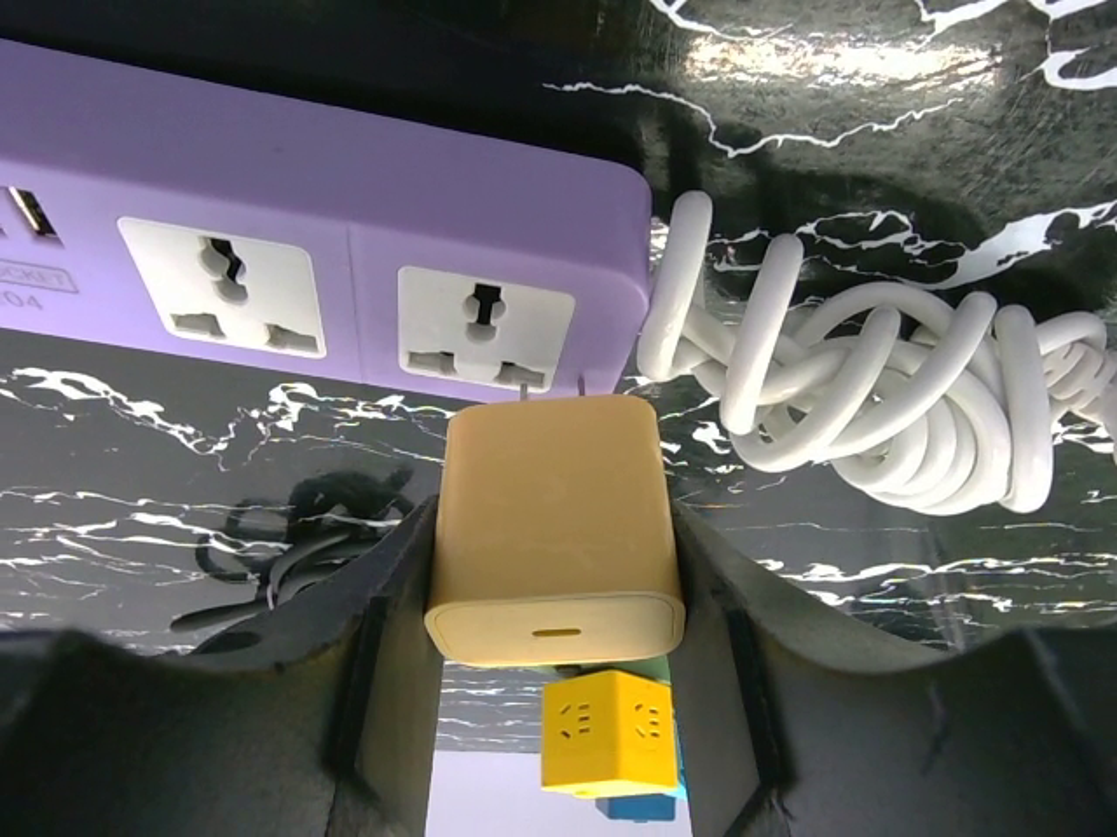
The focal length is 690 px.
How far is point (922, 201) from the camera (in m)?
0.15
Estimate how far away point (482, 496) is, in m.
0.12
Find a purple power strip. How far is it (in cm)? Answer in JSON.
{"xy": [110, 143], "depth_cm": 12.1}
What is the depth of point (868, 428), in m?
0.15
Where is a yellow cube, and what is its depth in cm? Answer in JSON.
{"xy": [606, 719], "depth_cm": 38.0}
